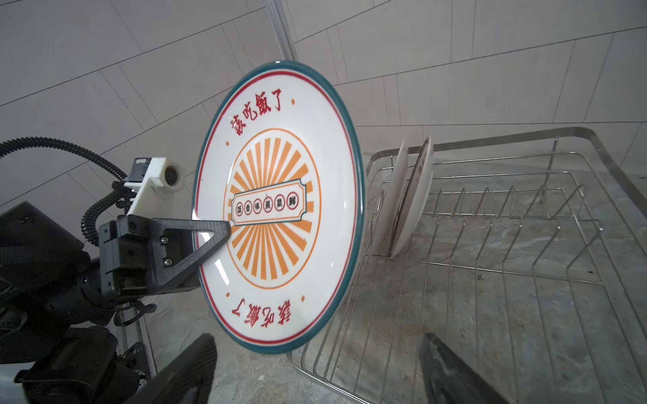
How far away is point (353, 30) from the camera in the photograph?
1.854 feet

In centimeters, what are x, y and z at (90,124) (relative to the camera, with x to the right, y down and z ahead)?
(-48.6, -19.4, 49.9)

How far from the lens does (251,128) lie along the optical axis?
19.7 centimetres

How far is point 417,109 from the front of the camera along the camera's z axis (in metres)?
0.572

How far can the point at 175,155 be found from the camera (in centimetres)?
61.2

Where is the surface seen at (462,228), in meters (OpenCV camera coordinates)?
(0.262, 0.017, 0.391)

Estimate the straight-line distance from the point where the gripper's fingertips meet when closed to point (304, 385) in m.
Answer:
0.269

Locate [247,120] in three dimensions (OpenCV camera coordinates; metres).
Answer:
(-0.055, -0.079, 0.196)

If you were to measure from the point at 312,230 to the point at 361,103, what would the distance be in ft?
2.068

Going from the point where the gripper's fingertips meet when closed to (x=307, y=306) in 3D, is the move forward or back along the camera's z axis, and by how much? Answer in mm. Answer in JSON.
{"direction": "forward", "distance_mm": 50}

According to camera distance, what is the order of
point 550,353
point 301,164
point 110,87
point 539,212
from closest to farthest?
point 301,164 → point 550,353 → point 539,212 → point 110,87

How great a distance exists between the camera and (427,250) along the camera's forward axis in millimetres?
393

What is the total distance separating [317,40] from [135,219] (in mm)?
674

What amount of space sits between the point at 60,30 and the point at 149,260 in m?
0.561

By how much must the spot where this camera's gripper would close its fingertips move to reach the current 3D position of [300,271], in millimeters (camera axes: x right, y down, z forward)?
(-7, -15, 65)

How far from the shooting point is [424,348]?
88mm

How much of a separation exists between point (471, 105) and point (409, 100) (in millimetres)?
137

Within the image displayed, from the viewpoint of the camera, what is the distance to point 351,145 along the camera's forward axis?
11.7cm

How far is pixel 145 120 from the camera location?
0.556 m

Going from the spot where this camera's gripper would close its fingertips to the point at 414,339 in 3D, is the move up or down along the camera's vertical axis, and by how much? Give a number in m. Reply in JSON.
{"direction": "down", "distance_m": 0.102}

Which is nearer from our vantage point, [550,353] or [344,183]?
[344,183]

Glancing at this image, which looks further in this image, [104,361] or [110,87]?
[110,87]

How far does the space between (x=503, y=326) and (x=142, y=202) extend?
44.3 cm

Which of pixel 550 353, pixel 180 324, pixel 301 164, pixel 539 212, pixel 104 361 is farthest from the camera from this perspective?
pixel 180 324

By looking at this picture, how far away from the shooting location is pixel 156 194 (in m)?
0.258

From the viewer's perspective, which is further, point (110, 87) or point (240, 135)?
point (110, 87)

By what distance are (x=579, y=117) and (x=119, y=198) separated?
0.703m
